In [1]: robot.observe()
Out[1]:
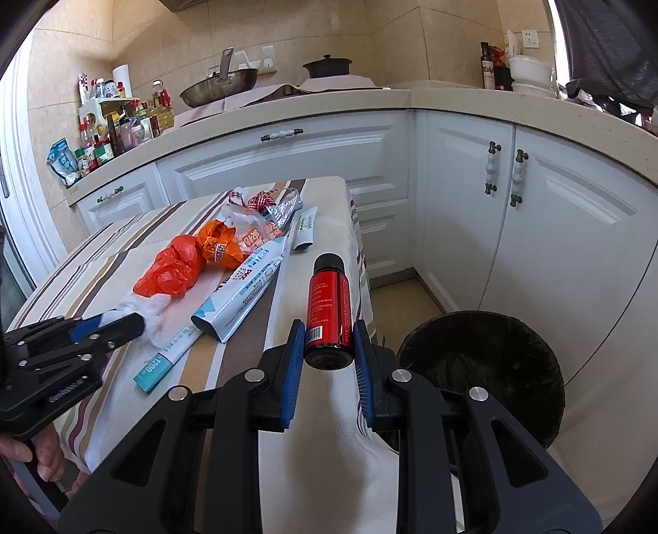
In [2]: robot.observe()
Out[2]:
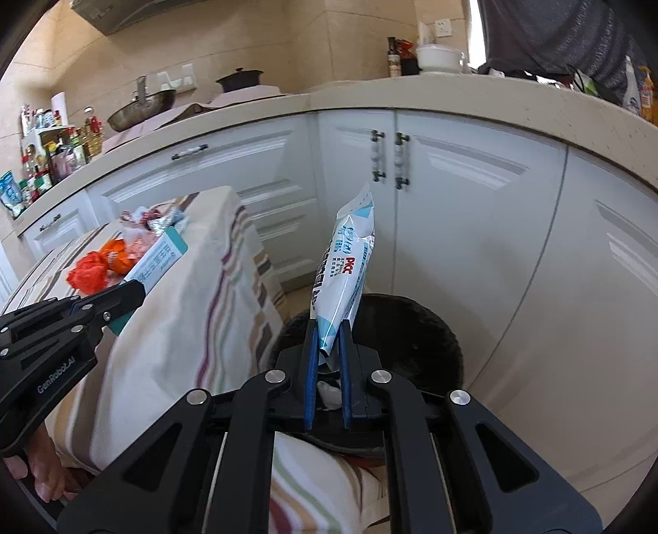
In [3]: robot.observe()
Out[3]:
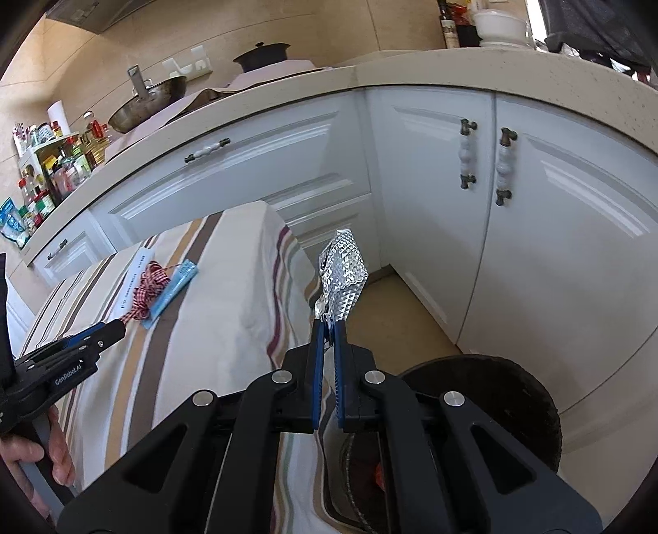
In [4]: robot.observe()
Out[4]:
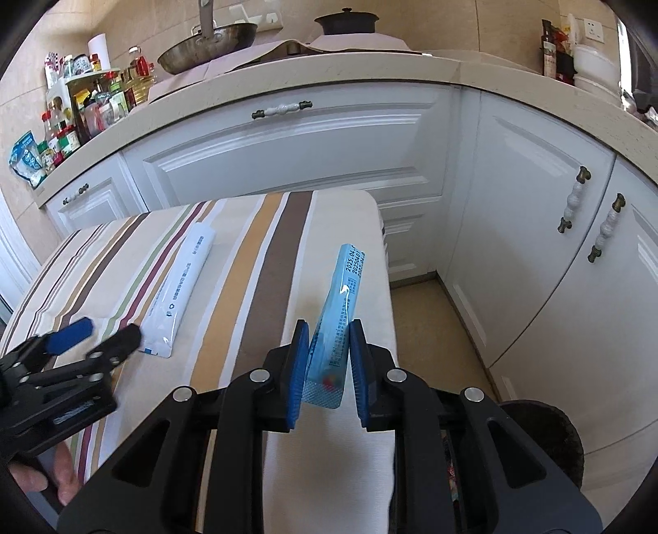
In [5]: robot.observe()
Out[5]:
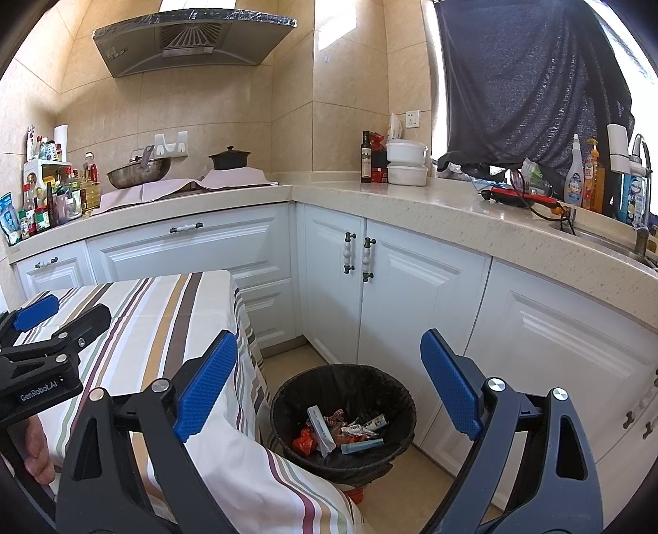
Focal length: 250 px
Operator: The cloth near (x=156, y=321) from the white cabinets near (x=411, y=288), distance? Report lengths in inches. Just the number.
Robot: 20.9
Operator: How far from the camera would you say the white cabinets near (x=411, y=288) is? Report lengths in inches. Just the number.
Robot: 21.7
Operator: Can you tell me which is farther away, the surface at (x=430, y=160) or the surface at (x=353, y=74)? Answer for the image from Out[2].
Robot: surface at (x=353, y=74)
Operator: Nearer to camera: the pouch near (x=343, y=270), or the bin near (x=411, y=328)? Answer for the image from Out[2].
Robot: pouch
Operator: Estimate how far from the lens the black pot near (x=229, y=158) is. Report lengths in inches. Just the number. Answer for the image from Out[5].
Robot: 38.6
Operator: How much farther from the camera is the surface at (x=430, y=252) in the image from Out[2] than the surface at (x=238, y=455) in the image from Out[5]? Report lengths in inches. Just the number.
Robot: 12.1
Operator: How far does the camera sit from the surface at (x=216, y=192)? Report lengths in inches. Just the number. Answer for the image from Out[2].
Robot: 17.9
